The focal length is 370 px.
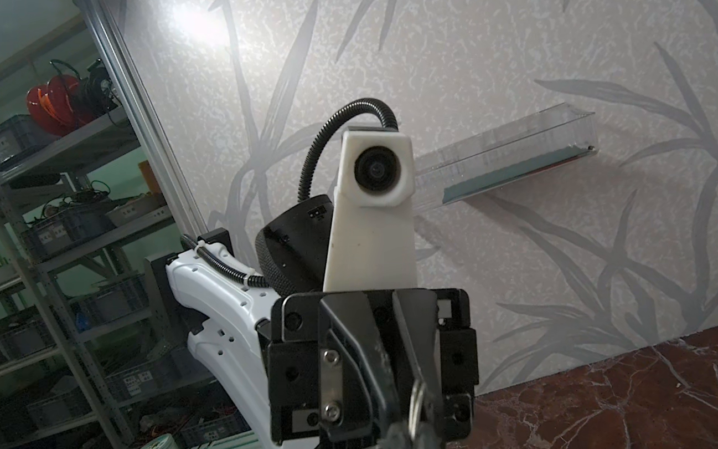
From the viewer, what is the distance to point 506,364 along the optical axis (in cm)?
70.2

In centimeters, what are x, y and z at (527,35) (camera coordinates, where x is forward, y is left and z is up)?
(59.3, -28.3, 29.5)

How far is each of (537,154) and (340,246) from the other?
0.47 m

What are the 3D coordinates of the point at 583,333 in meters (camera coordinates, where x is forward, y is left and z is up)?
(0.654, -0.423, -0.193)

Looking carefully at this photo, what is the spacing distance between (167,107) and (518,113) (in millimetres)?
662

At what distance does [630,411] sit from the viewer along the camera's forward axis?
0.46 m

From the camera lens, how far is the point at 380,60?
26.06 inches

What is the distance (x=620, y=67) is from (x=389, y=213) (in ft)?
1.99

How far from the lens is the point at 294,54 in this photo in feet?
2.29

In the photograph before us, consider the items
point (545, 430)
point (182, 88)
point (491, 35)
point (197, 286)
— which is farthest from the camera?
point (182, 88)

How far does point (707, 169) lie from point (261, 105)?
78.9 cm

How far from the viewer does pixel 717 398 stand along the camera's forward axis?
1.373ft

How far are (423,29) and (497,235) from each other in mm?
363

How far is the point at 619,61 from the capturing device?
56.3 centimetres

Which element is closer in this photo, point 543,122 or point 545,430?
point 545,430

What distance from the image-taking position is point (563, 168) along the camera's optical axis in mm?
614

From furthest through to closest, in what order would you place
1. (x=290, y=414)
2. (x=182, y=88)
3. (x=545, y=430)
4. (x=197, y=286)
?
(x=182, y=88) > (x=545, y=430) > (x=197, y=286) > (x=290, y=414)

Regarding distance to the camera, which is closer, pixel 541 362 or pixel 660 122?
pixel 660 122

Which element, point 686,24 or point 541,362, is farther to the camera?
point 541,362

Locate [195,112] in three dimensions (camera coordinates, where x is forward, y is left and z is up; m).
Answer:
(0.769, 0.308, 0.201)

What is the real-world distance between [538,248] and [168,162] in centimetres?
72.7

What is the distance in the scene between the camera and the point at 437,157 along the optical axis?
653 millimetres

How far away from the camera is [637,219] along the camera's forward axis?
1.955ft
